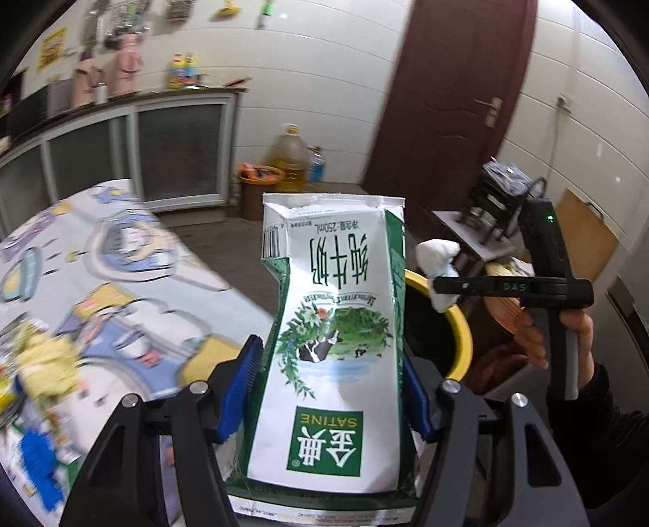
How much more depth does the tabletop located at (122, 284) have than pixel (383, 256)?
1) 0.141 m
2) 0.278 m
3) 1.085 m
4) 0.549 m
1
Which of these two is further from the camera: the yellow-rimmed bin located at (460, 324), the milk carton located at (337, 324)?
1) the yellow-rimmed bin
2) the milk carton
1
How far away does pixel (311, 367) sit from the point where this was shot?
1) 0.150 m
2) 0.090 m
2
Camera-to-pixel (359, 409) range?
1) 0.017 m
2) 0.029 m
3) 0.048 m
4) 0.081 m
4
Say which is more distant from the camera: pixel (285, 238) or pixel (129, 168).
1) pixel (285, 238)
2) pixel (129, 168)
2
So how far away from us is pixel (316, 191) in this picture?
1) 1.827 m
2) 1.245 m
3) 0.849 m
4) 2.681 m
1
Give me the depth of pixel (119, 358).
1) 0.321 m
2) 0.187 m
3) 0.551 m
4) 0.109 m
2
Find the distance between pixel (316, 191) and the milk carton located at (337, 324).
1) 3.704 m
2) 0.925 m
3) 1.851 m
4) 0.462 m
3
